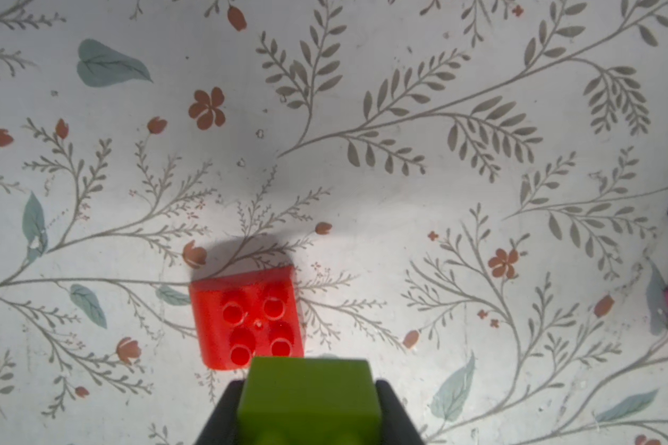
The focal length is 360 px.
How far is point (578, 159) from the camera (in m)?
0.152
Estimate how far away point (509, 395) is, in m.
0.163
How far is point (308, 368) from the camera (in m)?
0.087
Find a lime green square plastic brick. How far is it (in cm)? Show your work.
Position in the image: (307, 405)
Endpoints: (238, 436), (379, 436)
Apparent size = 379 − 238 = 141 px
Physical size ≈ 3.0 cm
Depth = focal length × physical size ÷ apparent size = 360 × 3.0 ÷ 141 = 7.7 cm
